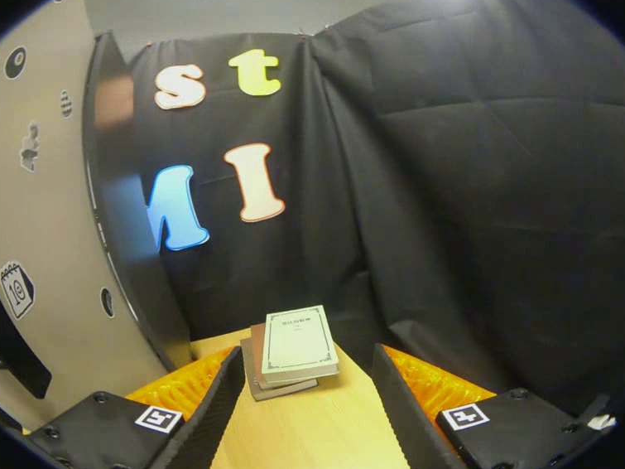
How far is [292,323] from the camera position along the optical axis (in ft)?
2.21

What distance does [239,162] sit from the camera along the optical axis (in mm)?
882

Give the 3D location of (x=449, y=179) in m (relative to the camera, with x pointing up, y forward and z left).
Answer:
(0.176, 0.656, -0.385)

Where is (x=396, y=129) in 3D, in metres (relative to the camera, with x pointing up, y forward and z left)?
(0.372, 0.741, -0.262)

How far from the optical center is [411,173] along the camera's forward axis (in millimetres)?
751

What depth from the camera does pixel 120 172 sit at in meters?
0.40

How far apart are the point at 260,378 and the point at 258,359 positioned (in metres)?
0.07

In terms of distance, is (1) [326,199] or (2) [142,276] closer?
(2) [142,276]

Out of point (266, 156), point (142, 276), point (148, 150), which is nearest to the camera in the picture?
point (142, 276)

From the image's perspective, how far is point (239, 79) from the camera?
0.85 metres

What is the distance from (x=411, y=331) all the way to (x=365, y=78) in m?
1.02

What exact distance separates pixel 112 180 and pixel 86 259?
0.19 meters

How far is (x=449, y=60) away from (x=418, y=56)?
0.11 m

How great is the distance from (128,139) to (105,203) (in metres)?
0.28

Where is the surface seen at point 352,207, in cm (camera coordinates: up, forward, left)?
(10.9, 93.5, -14.3)

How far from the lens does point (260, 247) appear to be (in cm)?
94.1

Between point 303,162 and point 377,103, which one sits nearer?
point 377,103

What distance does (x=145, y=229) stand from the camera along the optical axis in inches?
20.97

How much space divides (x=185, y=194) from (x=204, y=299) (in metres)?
0.42

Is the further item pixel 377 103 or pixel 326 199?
pixel 326 199

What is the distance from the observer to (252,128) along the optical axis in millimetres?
896

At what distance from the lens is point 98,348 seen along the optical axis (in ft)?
0.64

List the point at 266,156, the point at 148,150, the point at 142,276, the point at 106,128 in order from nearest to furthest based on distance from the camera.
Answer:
1. the point at 106,128
2. the point at 142,276
3. the point at 148,150
4. the point at 266,156
